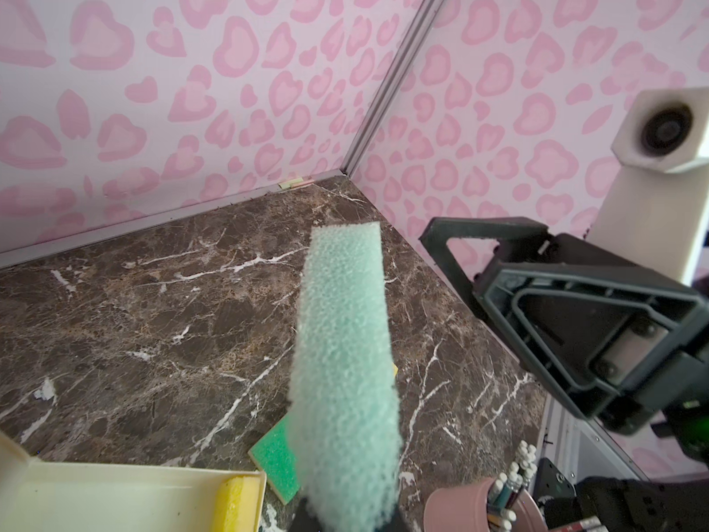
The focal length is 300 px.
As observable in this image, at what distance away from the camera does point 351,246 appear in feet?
0.312

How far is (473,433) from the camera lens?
521 mm

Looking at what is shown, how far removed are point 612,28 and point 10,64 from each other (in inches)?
30.53

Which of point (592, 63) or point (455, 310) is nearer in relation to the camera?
point (592, 63)

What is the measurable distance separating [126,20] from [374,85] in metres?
0.500

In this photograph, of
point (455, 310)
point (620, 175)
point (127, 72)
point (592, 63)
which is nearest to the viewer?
point (620, 175)

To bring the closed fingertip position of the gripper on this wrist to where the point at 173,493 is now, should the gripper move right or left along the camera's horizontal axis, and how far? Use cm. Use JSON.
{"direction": "left", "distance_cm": 15.1}

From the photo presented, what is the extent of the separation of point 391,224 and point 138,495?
0.655 meters

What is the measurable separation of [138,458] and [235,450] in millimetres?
97

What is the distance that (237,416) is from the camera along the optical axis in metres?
0.367

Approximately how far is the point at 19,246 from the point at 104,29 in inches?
11.11

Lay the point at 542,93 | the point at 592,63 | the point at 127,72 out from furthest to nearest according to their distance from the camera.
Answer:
the point at 542,93
the point at 592,63
the point at 127,72

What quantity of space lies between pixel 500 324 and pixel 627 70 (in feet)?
2.023

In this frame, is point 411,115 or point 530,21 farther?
point 411,115

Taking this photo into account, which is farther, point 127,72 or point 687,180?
point 127,72

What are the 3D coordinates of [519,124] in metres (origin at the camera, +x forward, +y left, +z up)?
(0.593, -0.322, 0.261)

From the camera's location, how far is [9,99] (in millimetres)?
278

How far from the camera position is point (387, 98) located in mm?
710

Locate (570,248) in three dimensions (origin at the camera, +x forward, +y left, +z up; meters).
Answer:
(0.162, -0.116, 0.009)

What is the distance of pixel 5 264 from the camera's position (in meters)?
0.343

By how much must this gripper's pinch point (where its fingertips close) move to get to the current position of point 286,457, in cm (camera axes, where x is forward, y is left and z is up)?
(25.3, 7.8, -16.0)

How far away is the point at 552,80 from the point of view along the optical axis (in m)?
0.542

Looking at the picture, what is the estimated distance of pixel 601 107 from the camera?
0.520 metres

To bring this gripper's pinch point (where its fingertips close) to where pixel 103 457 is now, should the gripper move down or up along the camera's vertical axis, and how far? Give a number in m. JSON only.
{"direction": "down", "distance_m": 0.130}

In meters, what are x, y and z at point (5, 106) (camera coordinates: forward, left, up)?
(0.279, 0.340, 0.146)

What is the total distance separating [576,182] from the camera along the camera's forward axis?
1.880 feet

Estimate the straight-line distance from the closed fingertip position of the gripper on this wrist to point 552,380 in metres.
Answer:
0.085
